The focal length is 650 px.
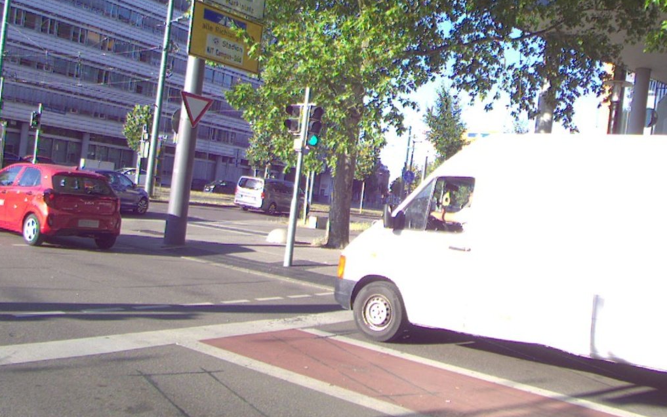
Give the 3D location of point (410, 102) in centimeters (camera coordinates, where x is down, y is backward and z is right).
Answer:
(-251, -1583, 193)

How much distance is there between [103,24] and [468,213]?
2602 inches

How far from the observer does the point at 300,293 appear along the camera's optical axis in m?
10.7

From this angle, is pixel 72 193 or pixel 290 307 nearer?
pixel 290 307

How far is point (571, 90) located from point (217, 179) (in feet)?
215

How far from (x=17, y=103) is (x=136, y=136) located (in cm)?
1795

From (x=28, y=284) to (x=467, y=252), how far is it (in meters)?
5.57

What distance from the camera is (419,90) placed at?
49.4ft

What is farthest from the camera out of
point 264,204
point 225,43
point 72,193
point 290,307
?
point 264,204

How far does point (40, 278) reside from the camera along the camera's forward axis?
30.2ft

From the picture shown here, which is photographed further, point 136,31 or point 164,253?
point 136,31

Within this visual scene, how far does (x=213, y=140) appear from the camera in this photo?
79446mm

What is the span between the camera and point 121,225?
1295 centimetres

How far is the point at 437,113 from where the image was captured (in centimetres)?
3797

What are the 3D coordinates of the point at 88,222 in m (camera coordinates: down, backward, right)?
(0.25, -12.45, -4.52)

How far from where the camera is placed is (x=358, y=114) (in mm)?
17435

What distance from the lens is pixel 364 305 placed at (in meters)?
8.36

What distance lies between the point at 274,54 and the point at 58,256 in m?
6.40

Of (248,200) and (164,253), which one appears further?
(248,200)

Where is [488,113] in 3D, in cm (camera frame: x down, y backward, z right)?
(-255, -1763, 431)

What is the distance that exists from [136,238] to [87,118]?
5444cm

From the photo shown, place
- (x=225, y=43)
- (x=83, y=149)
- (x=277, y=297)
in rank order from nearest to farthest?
1. (x=277, y=297)
2. (x=225, y=43)
3. (x=83, y=149)

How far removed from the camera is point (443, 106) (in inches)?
1506
